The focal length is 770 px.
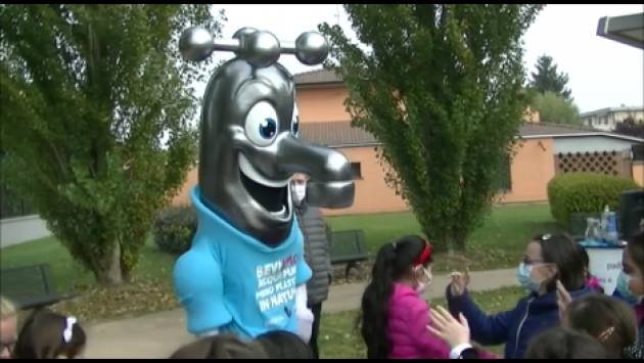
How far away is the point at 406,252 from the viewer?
371 centimetres

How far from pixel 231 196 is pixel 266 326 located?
1.94 feet

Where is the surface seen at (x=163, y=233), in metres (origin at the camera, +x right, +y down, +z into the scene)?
(-3.21, 1.05, 15.46)

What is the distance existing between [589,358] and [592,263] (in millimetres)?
4393

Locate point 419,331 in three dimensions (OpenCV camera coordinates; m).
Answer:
(0.44, 0.68, 3.44)

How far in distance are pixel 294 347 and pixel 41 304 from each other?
6818 mm

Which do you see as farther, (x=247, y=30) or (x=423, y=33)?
(x=423, y=33)

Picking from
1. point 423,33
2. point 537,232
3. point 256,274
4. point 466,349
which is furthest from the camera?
point 537,232

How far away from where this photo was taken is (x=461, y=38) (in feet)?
37.8

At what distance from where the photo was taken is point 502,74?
39.9ft

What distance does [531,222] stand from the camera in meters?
19.2

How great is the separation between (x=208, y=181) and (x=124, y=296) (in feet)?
23.0

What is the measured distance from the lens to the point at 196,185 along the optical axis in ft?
12.0

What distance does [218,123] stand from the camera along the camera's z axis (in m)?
3.45

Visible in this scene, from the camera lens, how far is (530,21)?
1222 centimetres

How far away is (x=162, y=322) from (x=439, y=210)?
17.3 feet

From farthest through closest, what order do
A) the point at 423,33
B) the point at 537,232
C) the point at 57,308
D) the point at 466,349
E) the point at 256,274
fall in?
the point at 537,232 → the point at 423,33 → the point at 57,308 → the point at 256,274 → the point at 466,349

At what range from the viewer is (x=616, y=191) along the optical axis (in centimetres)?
1564

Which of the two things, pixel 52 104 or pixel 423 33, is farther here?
pixel 423 33

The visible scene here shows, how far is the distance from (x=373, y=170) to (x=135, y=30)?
771 inches

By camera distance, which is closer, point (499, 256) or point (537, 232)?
point (499, 256)

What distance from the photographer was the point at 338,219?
2494cm

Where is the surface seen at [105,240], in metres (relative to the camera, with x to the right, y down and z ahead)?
(-2.86, 0.79, 10.15)
